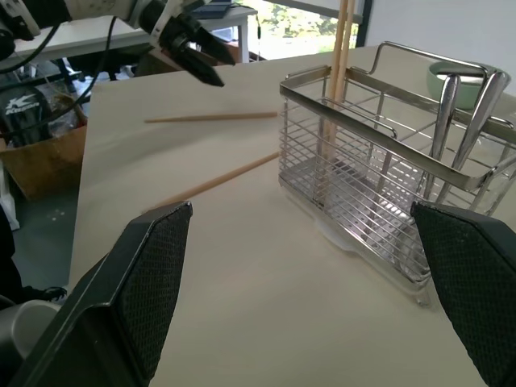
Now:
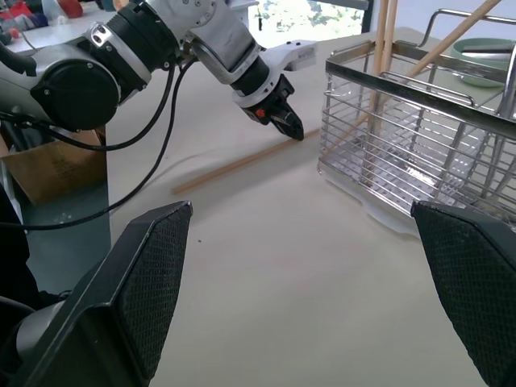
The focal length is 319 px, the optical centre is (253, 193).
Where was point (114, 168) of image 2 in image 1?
[87, 173]
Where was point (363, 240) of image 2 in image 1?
[309, 256]
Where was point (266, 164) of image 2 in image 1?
[232, 176]
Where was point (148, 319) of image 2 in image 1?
on the gripper
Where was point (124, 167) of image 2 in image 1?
[97, 172]
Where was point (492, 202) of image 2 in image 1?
hidden
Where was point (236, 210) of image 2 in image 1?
[195, 220]
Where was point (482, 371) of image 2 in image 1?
on the gripper
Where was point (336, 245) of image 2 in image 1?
[283, 259]
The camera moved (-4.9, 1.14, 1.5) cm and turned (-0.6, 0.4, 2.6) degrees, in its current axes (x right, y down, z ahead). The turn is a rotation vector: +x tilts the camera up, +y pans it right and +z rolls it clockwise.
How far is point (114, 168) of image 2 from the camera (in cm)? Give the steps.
Match in image 1: (87, 173)
Lens distortion: small
Without the rotation = (87, 173) rotated by (0.6, -0.4, -2.6) degrees = (83, 177)
Parallax in x = 83 − 114 = -31 px
Pixels from centre = 83 − 253 = -170 px
Depth = (focal length × move right − pixels from centre × move ahead) / parallax = (319 × (-4.9) − (-170) × 1.5) / (-31) = (-1563.1 − (-255)) / (-31) = -1308.1 / (-31) = 42.2 cm
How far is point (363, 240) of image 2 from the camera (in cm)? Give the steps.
Match in image 1: (309, 256)
Lens distortion: small
Without the rotation = (309, 256) rotated by (0.6, -0.4, -2.6) degrees = (309, 250)
Parallax in x = 309 − 363 = -54 px
Pixels from centre = 309 − 253 = 56 px
Depth = (focal length × move right − pixels from centre × move ahead) / parallax = (319 × (-4.9) − 56 × 1.5) / (-54) = (-1563.1 − 84) / (-54) = -1647.1 / (-54) = 30.5 cm
